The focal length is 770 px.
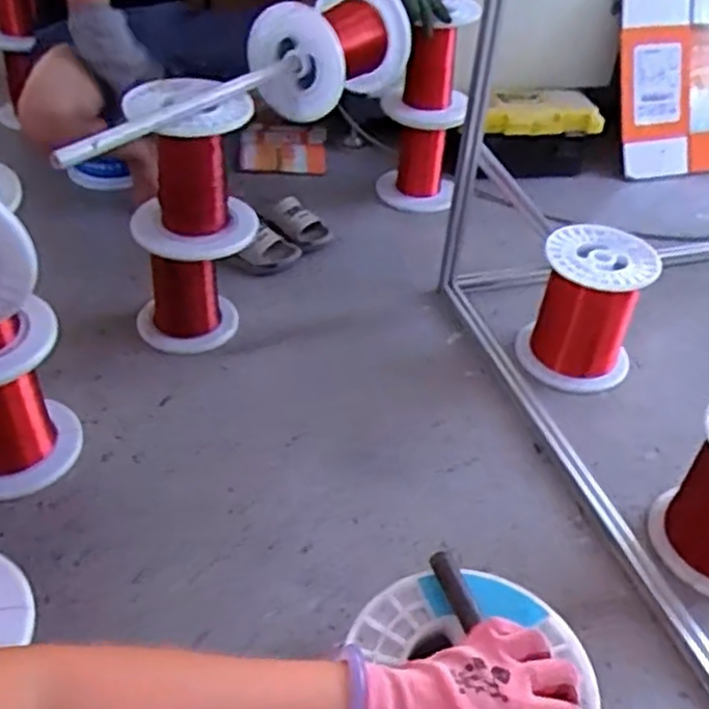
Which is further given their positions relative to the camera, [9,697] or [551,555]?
[551,555]

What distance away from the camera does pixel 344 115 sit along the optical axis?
189.5cm

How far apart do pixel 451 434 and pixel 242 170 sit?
3.567ft

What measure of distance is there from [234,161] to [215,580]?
4.275ft

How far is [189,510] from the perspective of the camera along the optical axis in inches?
45.34

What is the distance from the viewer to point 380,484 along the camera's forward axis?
1.192 metres

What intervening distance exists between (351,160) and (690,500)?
4.262ft

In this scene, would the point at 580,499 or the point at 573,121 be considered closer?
the point at 580,499

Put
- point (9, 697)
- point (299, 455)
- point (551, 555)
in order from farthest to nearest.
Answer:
point (299, 455) > point (551, 555) > point (9, 697)

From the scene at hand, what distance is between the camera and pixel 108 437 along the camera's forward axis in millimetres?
1262

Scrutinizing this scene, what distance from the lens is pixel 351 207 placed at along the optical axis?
1.958m

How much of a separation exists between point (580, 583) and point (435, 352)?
50.5 centimetres

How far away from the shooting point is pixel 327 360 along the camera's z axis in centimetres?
139.4

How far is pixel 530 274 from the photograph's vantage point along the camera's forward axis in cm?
158.5

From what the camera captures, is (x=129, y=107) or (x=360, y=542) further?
(x=129, y=107)

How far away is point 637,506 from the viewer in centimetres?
122.1

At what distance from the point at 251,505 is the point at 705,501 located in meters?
0.649

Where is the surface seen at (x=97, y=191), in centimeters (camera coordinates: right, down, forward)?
(-64.8, -41.0, 192.5)

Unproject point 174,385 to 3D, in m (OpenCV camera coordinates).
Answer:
(-0.320, 0.055, 1.362)

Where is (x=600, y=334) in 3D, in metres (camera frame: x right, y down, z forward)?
(0.429, -0.034, 1.336)

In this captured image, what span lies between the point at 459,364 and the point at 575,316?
0.223 m

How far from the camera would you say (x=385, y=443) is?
4.087ft

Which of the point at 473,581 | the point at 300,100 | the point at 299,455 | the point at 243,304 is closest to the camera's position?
the point at 473,581
